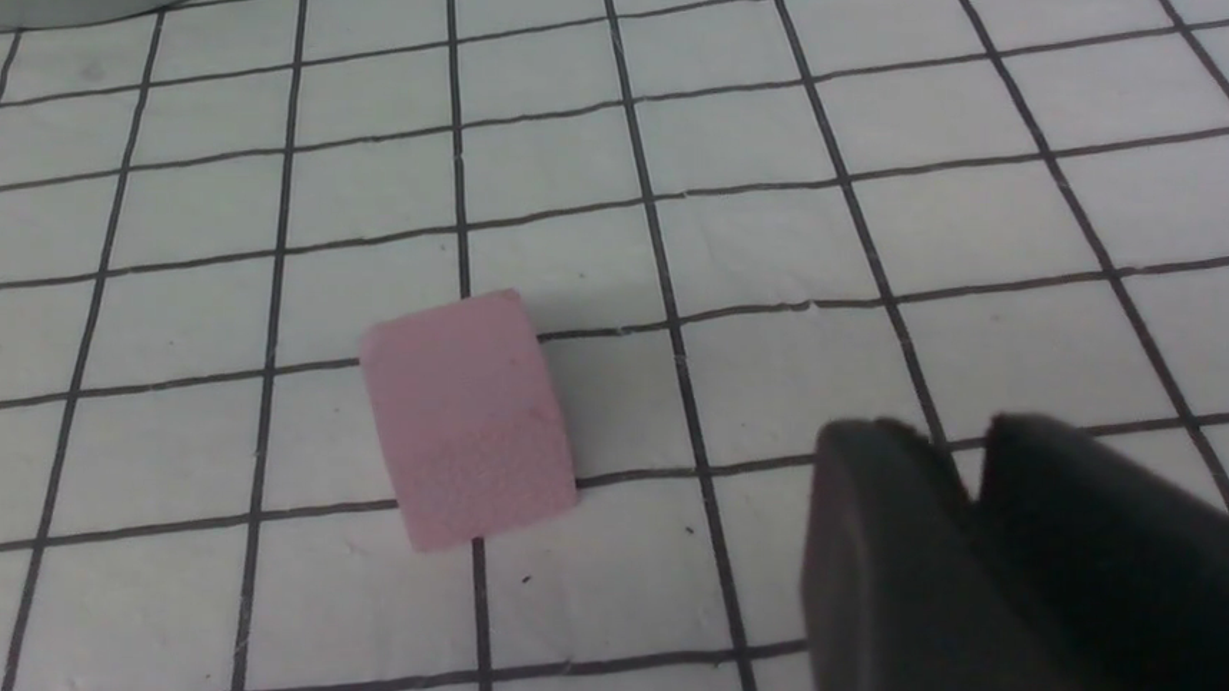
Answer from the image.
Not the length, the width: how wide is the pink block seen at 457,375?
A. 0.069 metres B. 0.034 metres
B.

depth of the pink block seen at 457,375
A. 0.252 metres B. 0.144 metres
A.

